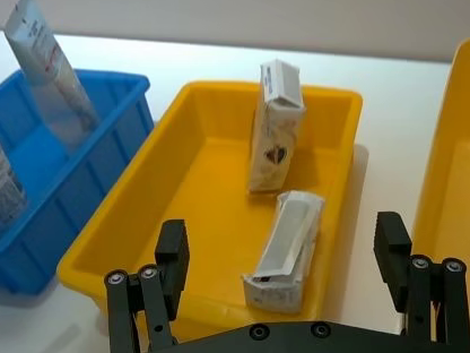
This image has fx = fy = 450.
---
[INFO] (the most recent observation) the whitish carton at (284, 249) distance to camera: 245 millimeters
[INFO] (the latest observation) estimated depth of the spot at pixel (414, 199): 398 millimeters
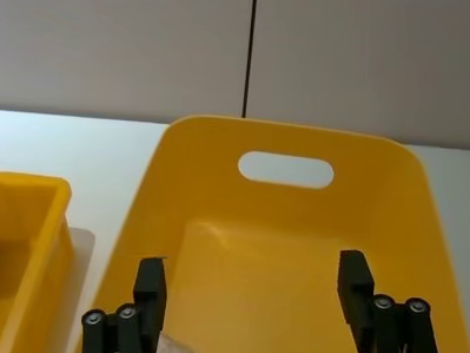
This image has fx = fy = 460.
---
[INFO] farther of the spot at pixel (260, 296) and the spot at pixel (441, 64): the spot at pixel (441, 64)
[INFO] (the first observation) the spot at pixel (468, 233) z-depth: 361 millimeters
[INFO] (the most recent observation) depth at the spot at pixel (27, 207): 383 millimeters
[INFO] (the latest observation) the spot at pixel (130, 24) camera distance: 482 millimeters
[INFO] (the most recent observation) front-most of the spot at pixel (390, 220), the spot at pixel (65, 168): the spot at pixel (390, 220)
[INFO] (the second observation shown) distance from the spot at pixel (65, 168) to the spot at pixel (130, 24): 163 millimeters
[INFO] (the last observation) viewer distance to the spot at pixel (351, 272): 167 millimeters
